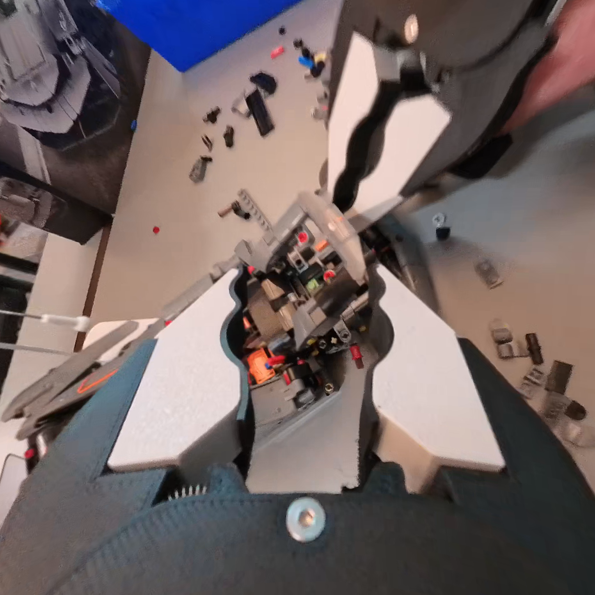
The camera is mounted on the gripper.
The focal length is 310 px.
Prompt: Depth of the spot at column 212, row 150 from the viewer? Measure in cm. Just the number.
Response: 35.8

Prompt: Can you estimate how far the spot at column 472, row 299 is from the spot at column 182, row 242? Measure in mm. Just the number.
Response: 283

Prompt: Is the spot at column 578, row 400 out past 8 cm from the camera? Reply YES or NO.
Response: YES.

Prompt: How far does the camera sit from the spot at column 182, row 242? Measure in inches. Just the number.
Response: 13.5

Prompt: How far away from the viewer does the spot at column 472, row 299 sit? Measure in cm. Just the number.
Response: 18.7

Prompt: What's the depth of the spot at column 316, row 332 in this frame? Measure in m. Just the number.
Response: 0.174

